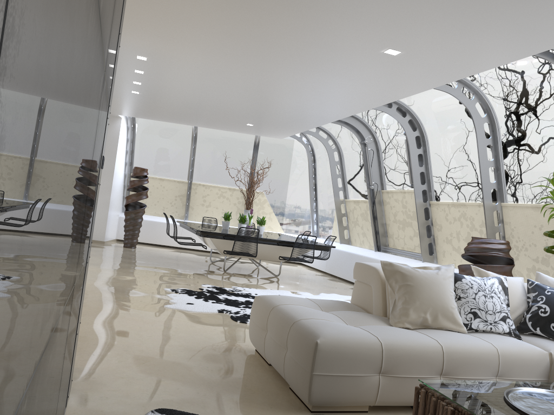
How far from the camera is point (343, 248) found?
10287mm

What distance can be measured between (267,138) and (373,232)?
157 inches

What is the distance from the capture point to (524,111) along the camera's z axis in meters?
5.88

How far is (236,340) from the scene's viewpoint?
4299mm

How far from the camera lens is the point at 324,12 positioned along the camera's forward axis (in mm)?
4009

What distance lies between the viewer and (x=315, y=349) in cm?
285

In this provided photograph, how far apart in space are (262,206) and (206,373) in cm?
919

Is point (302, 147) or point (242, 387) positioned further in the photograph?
point (302, 147)

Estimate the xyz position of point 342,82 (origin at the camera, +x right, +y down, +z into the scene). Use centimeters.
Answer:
(80, -155, 592)

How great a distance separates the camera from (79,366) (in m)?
3.16

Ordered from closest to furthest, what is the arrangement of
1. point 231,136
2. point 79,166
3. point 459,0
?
point 79,166
point 459,0
point 231,136

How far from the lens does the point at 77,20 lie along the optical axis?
78cm

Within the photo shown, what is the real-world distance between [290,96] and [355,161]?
3.61 metres

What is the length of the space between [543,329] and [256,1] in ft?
11.4

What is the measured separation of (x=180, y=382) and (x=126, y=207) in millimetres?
8273

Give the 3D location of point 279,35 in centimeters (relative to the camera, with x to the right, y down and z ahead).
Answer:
(3, -167, 466)

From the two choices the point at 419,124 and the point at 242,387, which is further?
the point at 419,124

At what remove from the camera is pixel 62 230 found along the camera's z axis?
1018mm

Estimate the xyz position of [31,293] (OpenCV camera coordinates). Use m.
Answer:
(-0.36, 0.12, 0.70)

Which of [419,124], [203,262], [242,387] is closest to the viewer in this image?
[242,387]

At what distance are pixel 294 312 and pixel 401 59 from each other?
2.88m

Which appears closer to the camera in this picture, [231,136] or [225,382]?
[225,382]

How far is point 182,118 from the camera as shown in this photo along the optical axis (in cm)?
998
